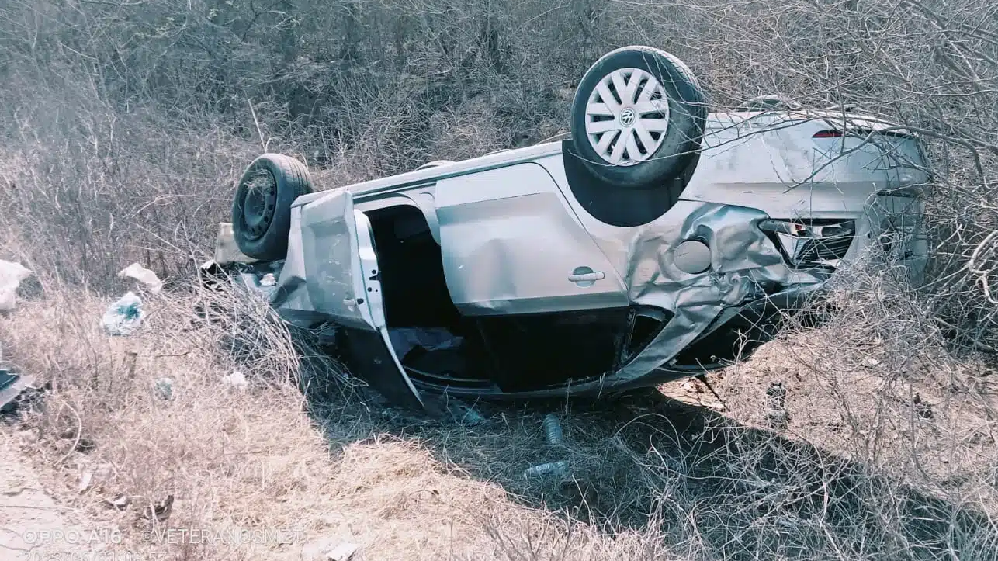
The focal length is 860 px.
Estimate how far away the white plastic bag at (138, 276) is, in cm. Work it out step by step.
Edge pixels: (122, 269), (162, 289)
Actual span ≈ 37.4 cm
Span in the image = √((162 - 122)² + (289 - 269)²) = 45 px
Distance from the camera = focal length × actual span / span in the image = 860 × 37.4 / 45 = 714.8 cm
